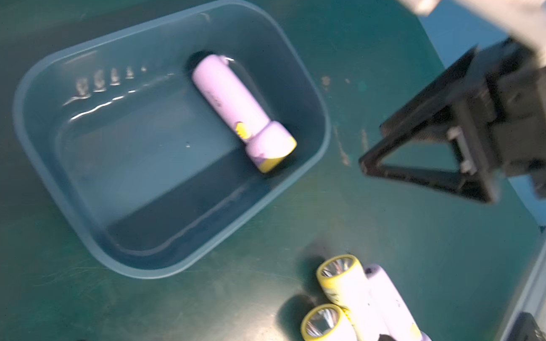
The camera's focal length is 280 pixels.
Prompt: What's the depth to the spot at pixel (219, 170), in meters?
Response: 0.281

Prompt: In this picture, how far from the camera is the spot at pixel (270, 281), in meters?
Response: 0.289

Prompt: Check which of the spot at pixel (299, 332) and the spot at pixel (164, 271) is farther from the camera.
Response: spot at pixel (299, 332)

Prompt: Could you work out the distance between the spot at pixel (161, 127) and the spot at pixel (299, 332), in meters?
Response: 0.240

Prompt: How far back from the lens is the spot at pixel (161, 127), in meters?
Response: 0.258

